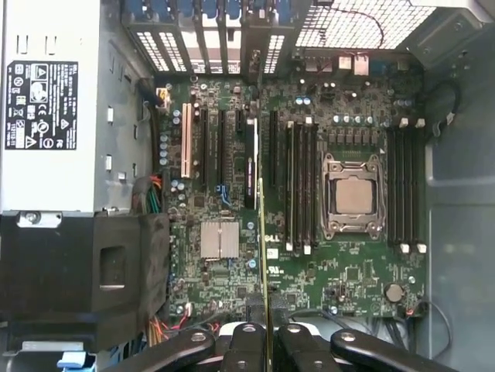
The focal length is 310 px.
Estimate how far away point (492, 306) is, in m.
0.275
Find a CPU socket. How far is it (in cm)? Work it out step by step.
Location: (353, 196)
Endpoints: (352, 161), (353, 233)
Size in pixels = sqrt((353 - 352)^2 + (233 - 161)^2) = 72 px
True size ≈ 8.5 cm
Distance = focal length * true size / size in pixels = 310 * 8.5 / 72 = 36.6 cm
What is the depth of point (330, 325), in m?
0.369
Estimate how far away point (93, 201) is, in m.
0.217
